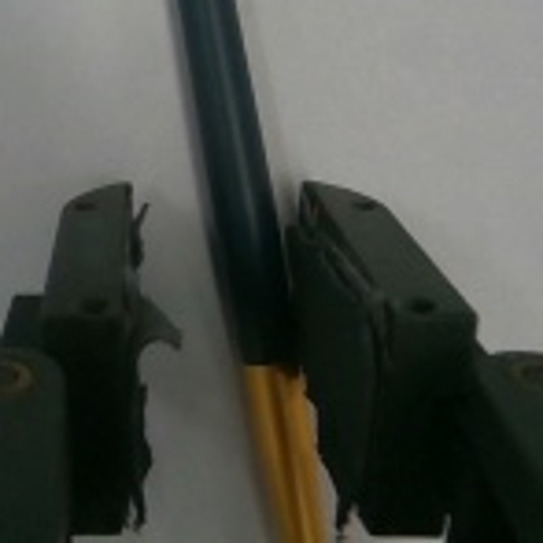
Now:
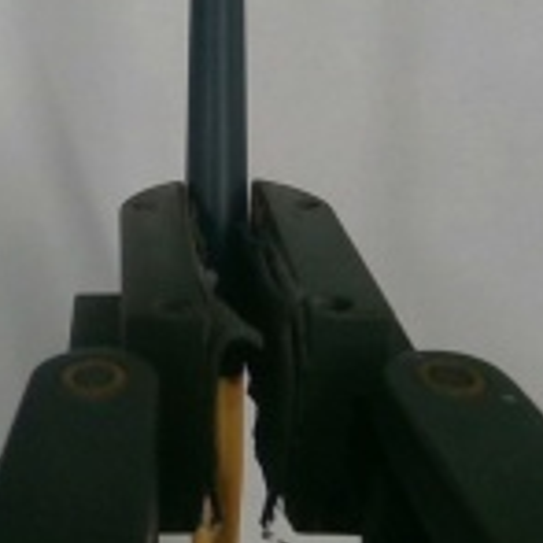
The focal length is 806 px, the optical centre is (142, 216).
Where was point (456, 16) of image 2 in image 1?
out of view
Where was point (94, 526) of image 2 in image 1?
on the gripper
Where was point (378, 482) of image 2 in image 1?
on the gripper
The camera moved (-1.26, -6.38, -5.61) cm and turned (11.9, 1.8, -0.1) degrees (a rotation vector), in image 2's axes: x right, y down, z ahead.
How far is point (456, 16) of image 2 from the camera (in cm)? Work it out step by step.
Same point in image 1: out of view, so can't triangulate
Depth by eye ~ 18.2 cm
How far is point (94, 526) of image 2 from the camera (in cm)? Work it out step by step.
Same point in image 1: it moves with the camera, so can't triangulate
Depth by eye ~ 5.5 cm
